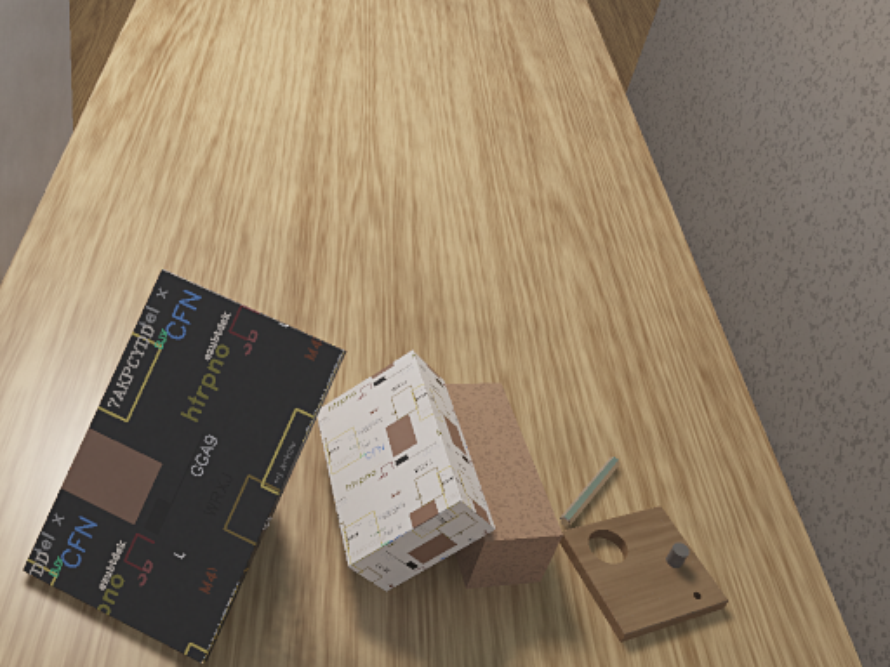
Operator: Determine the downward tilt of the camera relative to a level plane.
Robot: ~39 degrees
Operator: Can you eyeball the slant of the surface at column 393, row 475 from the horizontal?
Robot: ~44 degrees
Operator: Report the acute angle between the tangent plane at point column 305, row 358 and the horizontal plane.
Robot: ~48 degrees
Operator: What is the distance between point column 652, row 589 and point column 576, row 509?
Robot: ~7cm
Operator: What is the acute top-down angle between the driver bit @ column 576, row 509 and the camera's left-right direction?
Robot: ~55 degrees
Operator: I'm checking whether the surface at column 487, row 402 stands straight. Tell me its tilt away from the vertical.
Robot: ~90 degrees
